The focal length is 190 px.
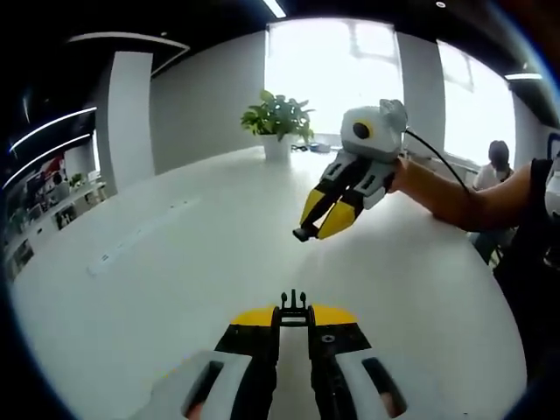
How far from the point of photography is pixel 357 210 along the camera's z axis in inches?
7.66

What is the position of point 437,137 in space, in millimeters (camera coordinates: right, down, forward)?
(1801, -986, 1522)

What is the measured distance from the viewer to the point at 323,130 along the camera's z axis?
6.687 feet

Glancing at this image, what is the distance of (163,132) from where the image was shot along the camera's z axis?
2.193 meters

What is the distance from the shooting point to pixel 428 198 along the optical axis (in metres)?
0.271

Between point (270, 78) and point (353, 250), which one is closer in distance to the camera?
point (353, 250)

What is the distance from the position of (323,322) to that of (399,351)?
89 millimetres

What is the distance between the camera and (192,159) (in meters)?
2.372

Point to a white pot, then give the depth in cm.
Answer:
(277,149), 84.0 cm

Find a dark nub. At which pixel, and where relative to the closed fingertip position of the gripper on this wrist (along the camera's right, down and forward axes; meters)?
(303, 234), offset (0.019, -0.035, 0.074)

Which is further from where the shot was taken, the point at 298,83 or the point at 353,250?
the point at 298,83

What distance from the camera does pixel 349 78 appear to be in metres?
1.647

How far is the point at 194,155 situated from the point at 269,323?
2807mm

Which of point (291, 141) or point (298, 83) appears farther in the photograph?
point (298, 83)

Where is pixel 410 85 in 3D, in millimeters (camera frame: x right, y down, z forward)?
(1440, -1580, 1379)

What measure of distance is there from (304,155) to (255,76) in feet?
5.656

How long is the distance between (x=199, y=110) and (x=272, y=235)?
8.716 feet

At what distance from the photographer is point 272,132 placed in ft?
2.651

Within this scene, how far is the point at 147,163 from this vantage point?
175.0 cm
